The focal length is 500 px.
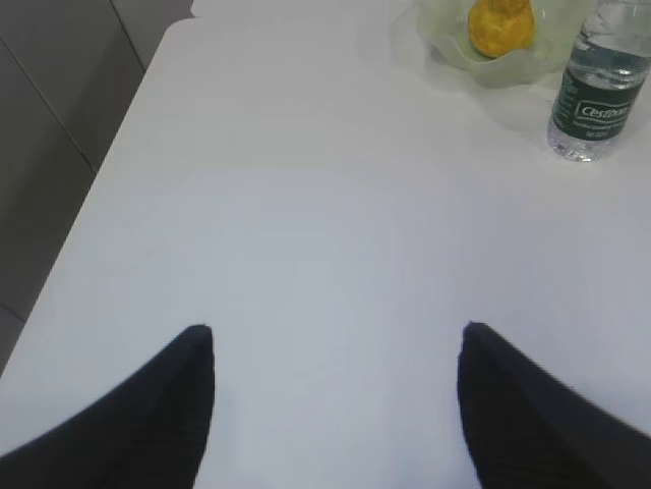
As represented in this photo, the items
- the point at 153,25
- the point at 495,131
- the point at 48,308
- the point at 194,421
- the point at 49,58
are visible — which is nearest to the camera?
the point at 194,421

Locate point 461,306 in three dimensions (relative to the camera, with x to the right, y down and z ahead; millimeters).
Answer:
(102, 59, 380)

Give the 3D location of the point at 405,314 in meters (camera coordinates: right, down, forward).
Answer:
(0.060, 0.065, 0.380)

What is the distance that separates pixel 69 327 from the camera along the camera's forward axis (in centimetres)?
40.5

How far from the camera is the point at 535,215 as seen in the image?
0.425 metres

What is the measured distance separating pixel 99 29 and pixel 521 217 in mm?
1172

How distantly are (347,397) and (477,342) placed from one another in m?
0.259

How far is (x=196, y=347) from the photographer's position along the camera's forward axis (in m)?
0.106

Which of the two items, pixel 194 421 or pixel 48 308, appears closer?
pixel 194 421

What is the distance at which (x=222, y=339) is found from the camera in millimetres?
383

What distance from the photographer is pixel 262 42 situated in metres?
0.637

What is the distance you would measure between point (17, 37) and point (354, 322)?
37.35 inches

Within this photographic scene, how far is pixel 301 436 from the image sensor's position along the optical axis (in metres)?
0.334

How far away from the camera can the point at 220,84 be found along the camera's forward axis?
59.1cm

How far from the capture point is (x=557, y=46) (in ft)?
1.853

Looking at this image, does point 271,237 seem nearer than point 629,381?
No

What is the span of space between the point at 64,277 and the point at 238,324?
0.168m

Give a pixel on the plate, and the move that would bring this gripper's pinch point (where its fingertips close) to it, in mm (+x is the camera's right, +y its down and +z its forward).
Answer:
(498, 74), offset (175, -189, 397)
